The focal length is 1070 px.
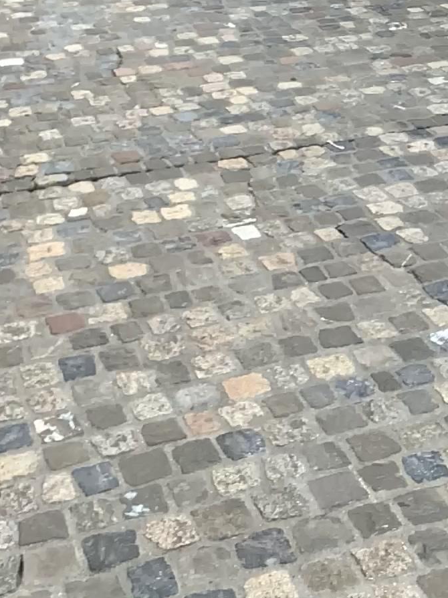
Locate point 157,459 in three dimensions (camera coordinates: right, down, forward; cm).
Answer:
(-14, 33, 224)

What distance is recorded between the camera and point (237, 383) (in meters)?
2.45

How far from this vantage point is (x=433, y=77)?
4.23m

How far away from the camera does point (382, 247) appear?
2.97 metres

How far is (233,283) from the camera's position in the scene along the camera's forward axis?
2831 mm

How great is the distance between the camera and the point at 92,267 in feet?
9.59

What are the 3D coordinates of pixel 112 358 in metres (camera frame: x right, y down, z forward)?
(-0.26, 0.14, 2.55)

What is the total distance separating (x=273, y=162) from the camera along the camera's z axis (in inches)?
138

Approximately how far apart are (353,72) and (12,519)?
274 centimetres

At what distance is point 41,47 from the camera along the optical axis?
15.4 ft

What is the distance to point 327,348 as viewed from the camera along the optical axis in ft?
8.43

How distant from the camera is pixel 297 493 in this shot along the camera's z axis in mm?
2137

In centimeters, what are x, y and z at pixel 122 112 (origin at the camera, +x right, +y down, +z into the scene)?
(-38, -69, 396)
